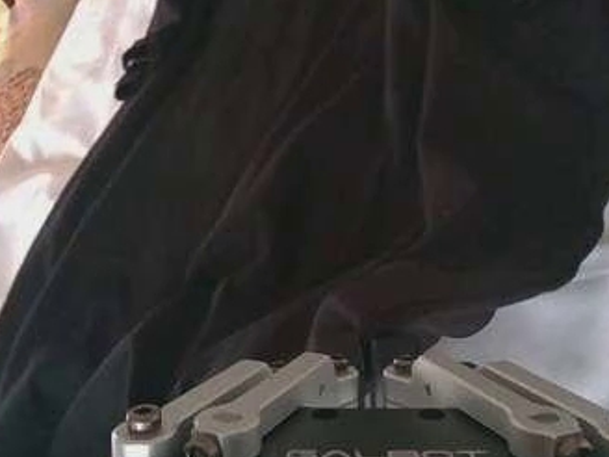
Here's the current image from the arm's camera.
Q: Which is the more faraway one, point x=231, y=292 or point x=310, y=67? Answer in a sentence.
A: Between point x=231, y=292 and point x=310, y=67, the object deeper in the scene is point x=310, y=67.
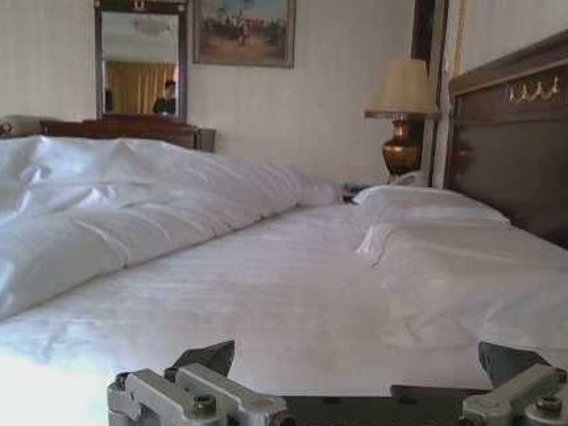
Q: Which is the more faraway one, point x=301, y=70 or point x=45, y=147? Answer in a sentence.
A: Between point x=301, y=70 and point x=45, y=147, the object deeper in the scene is point x=301, y=70.
